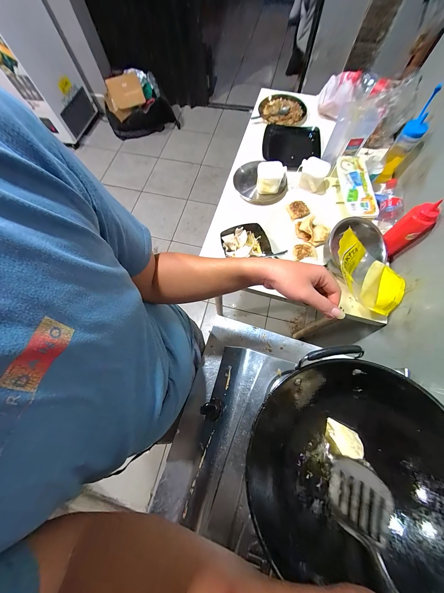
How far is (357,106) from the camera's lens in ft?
2.540

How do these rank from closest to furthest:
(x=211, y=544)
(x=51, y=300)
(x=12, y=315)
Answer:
(x=12, y=315)
(x=51, y=300)
(x=211, y=544)

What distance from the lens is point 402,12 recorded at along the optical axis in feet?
3.848

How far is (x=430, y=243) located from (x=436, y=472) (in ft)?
1.739

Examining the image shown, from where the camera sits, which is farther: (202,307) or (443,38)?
(202,307)

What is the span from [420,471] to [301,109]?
1.183 m

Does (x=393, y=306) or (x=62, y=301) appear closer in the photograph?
(x=62, y=301)

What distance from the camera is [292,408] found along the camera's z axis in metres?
0.398

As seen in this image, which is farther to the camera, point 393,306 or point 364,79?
point 364,79

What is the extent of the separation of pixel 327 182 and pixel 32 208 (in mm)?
917

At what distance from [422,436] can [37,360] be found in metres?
0.505

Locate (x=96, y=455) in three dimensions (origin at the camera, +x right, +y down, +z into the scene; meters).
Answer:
(-0.138, 0.175, 0.227)

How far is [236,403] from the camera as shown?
41.0 centimetres

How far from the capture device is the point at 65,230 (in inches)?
7.06

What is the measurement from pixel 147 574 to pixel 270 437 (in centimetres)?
26.3

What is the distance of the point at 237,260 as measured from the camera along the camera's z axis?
33.3 cm

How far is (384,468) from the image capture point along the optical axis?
340mm

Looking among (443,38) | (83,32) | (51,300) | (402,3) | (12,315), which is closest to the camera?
(12,315)

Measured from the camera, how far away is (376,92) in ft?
2.441

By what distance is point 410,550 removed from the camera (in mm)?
283

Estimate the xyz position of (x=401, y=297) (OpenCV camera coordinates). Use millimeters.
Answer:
(494, 4, 569)

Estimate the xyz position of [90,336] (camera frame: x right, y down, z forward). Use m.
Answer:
(-0.123, 0.037, 0.194)

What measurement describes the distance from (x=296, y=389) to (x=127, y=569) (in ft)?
1.081
